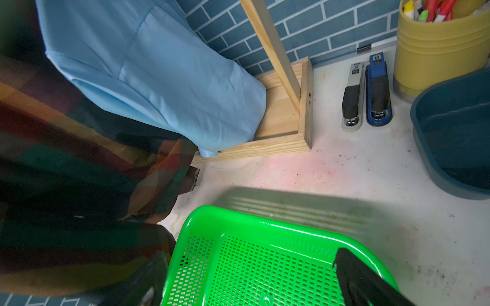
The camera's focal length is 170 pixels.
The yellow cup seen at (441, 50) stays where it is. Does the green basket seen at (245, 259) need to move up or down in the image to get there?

up

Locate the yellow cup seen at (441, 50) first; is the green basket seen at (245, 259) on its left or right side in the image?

left

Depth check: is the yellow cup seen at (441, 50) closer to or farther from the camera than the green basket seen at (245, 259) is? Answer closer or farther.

closer

